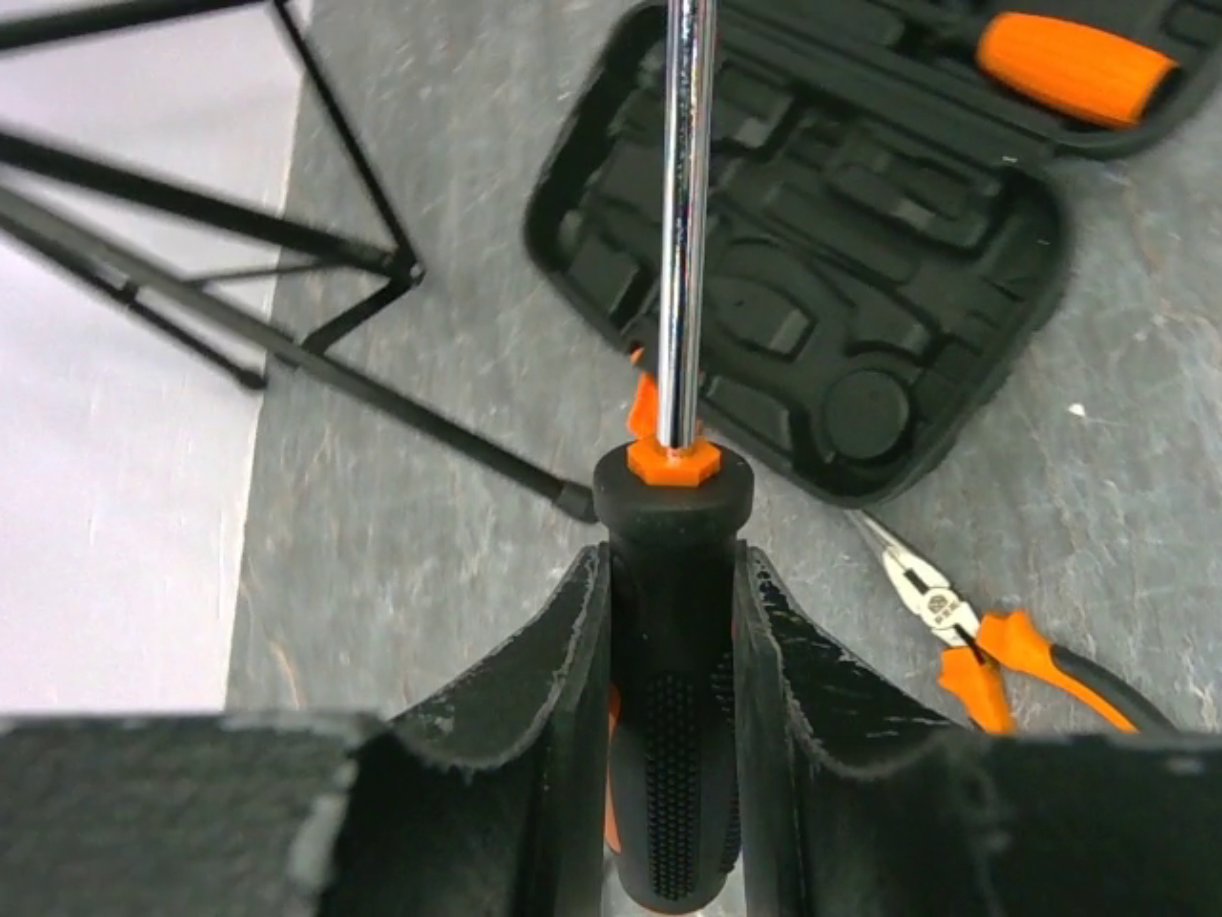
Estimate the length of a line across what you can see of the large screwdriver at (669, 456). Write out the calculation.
Actual size ≈ 2.0 cm
Opposite edges: (606, 456), (736, 456)
Size in pixels = 736 − 606 = 130 px
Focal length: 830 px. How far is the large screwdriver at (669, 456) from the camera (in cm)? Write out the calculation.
Depth = focal length × actual size ÷ size in pixels = 830 × 2.0 ÷ 130 = 12.8 cm
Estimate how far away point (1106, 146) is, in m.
0.274
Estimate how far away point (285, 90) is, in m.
0.631
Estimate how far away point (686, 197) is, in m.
0.113
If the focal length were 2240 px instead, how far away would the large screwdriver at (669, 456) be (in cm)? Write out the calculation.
Depth = focal length × actual size ÷ size in pixels = 2240 × 2.0 ÷ 130 = 34.5 cm
